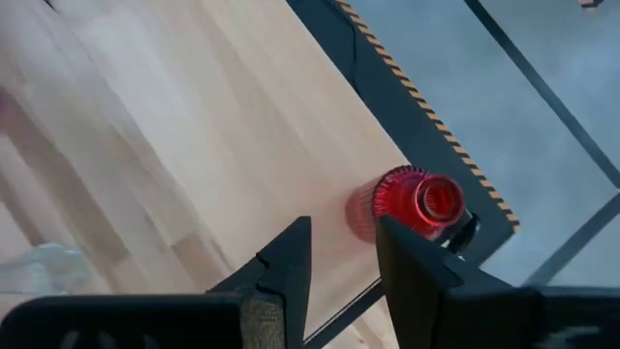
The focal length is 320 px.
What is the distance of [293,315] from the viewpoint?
0.068 meters

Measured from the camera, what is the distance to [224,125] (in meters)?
0.300

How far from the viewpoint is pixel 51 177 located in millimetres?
404

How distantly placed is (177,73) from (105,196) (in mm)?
220

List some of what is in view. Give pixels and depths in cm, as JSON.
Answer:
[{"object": "red vase", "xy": [418, 203], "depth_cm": 18.3}]

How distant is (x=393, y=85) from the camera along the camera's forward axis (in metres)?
1.424

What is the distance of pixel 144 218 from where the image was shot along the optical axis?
41.2 centimetres

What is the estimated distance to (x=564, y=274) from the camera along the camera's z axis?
4.593 ft

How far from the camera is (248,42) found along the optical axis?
0.318m

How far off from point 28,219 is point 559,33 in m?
2.214

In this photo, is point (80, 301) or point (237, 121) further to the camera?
point (237, 121)

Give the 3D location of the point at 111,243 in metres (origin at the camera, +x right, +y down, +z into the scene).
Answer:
(-0.264, 0.089, 0.400)

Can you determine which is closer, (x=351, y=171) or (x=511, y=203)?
(x=351, y=171)

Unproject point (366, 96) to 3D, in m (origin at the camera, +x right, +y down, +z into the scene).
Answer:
(0.224, -0.348, 1.389)

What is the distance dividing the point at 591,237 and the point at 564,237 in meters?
0.141

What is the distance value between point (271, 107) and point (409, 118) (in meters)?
1.204

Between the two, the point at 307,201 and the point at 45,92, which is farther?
the point at 45,92

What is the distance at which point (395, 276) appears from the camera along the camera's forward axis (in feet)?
0.280
